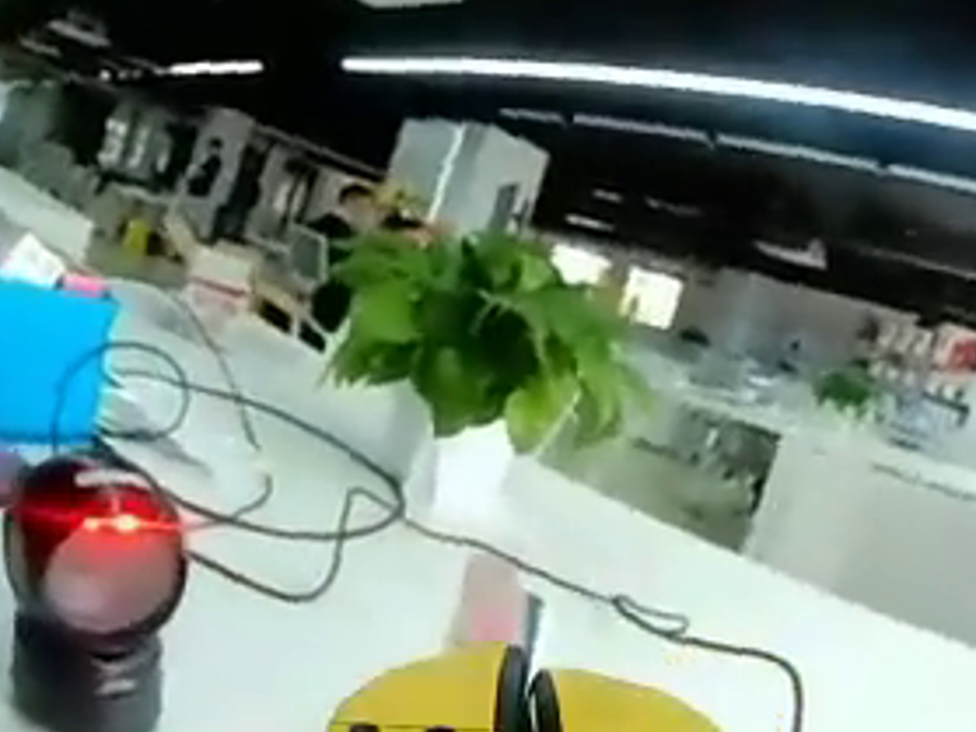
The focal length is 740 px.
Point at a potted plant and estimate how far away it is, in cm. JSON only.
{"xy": [467, 320], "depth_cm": 71.4}
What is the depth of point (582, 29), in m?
4.12
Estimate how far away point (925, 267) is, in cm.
484.6
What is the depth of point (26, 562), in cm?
24.4
